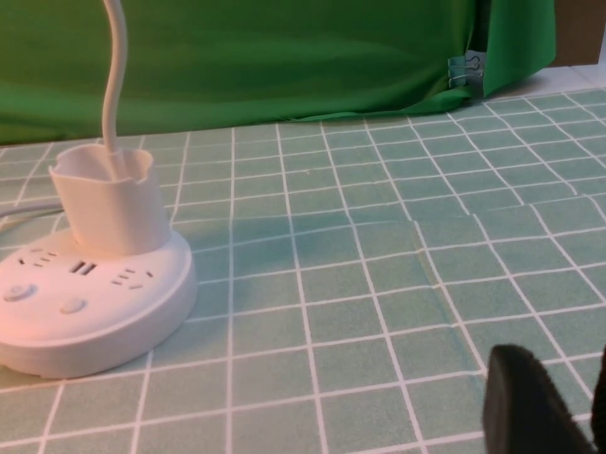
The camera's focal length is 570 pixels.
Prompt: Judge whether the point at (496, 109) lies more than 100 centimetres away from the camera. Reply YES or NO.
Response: NO.

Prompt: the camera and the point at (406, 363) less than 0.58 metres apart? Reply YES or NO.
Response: YES.

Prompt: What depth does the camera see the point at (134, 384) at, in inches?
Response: Approximately 13.1 inches.

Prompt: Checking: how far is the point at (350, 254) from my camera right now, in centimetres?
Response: Approximately 42.2 centimetres.

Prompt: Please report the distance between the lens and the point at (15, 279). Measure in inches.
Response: Approximately 14.6 inches.

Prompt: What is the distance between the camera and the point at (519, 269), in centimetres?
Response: Approximately 39.2 centimetres.

